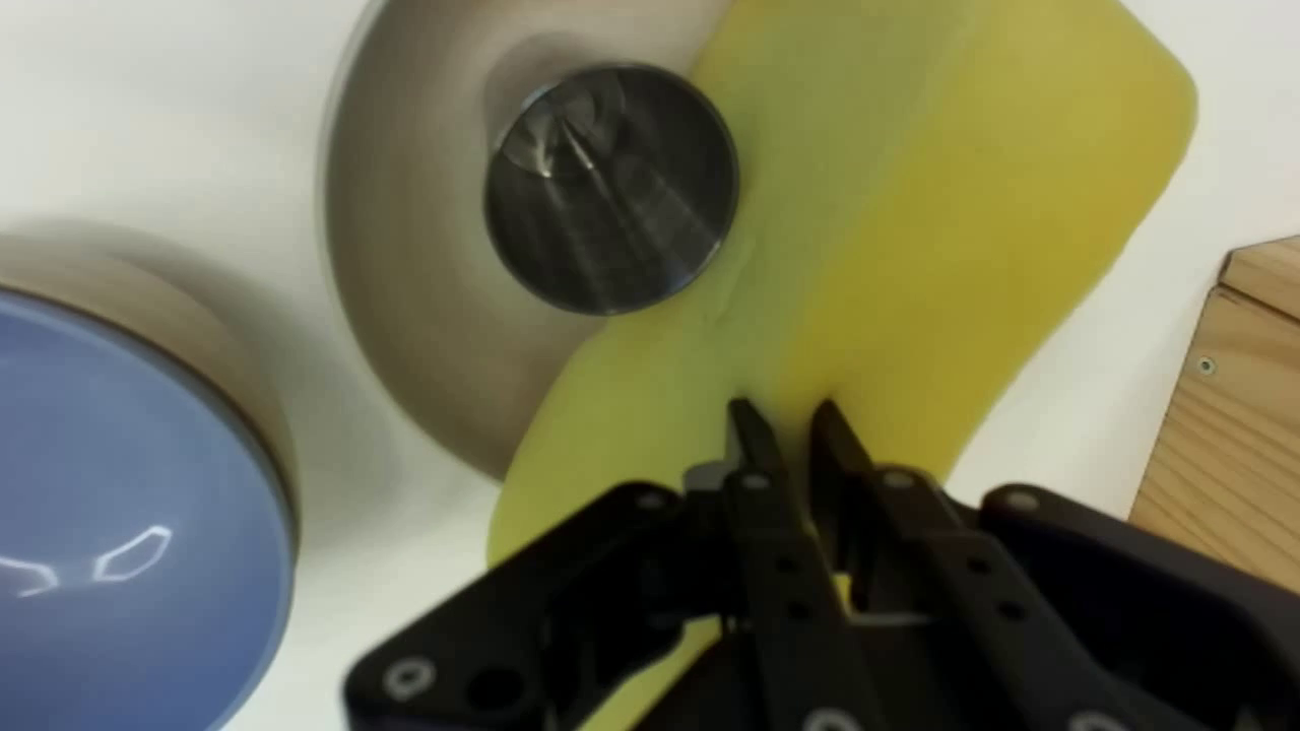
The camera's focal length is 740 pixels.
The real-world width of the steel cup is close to 54 mm.
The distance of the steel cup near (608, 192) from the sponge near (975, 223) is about 80 mm.
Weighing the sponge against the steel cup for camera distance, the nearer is the sponge.
